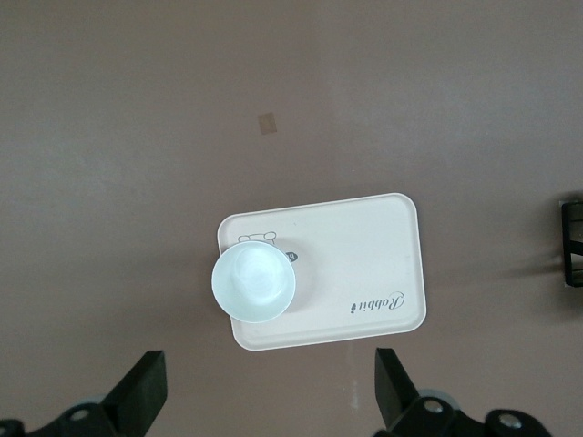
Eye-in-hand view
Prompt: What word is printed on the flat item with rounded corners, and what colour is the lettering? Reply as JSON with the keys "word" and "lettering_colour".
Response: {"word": "Rabbit", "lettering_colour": "black"}

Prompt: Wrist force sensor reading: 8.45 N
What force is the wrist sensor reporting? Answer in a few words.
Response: 8.45 N

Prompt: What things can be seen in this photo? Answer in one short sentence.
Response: There is a white bowl, a white tray, a small piece of tape, a black object at the right edge and the black gripper fingers, all over a brownish surface.

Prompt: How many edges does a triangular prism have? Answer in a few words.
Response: Nine edges

Prompt: Pick the farther one: the bowl at (255, 282) or the spot at (109, 421).
Response: The bowl at (255, 282).

Prompt: What's the range from the camera to the tray at (364, 255)?
Response: 21.5 inches.

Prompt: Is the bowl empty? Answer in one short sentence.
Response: Yes, the bowl looks empty.

